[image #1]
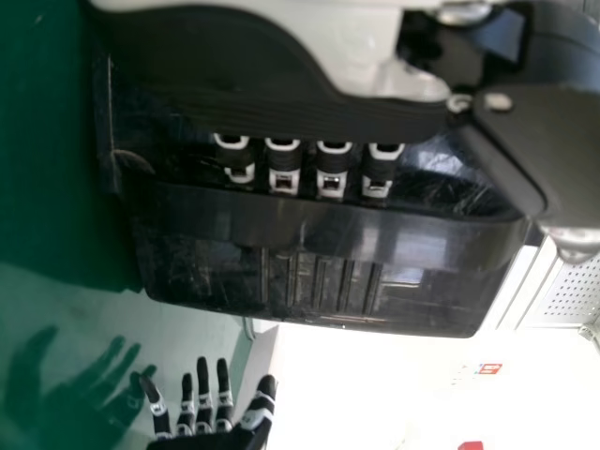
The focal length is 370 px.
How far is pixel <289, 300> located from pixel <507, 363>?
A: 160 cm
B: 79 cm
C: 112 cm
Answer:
B
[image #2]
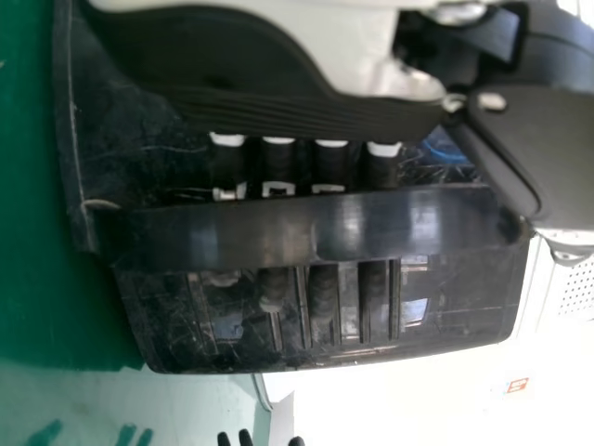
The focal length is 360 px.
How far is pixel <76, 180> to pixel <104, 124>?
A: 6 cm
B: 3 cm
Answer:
B
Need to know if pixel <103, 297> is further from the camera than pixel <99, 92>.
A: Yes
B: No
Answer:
A
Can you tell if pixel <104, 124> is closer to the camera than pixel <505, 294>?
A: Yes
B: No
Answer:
A
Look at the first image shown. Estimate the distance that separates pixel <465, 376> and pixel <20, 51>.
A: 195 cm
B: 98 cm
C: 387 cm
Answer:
B
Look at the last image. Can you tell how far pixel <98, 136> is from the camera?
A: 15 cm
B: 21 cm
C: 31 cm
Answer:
A
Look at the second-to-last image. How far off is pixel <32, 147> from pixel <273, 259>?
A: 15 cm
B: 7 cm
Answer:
A
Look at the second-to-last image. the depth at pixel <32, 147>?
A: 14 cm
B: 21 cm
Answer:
A
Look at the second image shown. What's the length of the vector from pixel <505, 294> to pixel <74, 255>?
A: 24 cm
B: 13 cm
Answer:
A
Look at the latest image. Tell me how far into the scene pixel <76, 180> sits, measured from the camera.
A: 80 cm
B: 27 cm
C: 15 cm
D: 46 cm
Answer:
C
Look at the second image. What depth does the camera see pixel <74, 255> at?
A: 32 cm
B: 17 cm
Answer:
B
